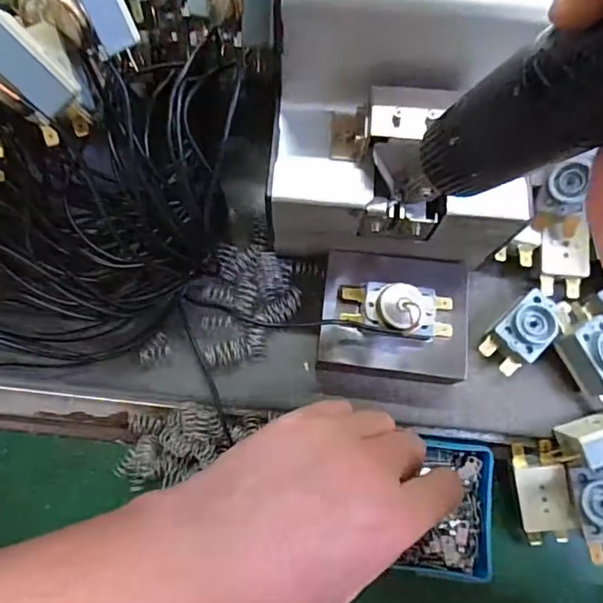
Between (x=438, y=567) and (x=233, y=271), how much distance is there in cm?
20.3

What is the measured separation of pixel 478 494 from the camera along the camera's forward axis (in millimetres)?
304

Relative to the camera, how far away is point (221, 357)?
0.296 meters

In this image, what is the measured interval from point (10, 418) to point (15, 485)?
4.1cm

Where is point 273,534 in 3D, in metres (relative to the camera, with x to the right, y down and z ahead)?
(-0.011, 0.090, 0.202)

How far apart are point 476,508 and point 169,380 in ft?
0.628

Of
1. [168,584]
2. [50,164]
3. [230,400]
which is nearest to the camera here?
[168,584]

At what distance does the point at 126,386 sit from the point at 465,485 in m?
0.207

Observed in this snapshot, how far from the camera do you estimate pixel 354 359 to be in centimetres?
27.9

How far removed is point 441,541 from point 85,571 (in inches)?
7.69

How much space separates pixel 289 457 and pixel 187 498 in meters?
0.045

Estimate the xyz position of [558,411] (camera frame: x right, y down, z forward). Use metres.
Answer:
(0.144, 0.061, 0.295)

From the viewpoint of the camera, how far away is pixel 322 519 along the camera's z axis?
0.675 ft

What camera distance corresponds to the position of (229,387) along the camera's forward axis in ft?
0.977

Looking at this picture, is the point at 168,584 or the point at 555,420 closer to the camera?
the point at 168,584

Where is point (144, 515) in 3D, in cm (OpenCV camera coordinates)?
(-6.2, 8.5, 20.3)

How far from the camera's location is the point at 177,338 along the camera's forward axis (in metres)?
0.299

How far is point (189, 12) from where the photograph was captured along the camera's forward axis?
242mm

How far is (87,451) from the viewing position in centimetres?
32.2

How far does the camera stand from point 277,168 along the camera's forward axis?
250 millimetres

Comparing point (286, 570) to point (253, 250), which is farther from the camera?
point (253, 250)

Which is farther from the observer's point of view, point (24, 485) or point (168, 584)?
point (24, 485)

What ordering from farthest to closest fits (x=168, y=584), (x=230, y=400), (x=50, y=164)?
(x=230, y=400) → (x=50, y=164) → (x=168, y=584)
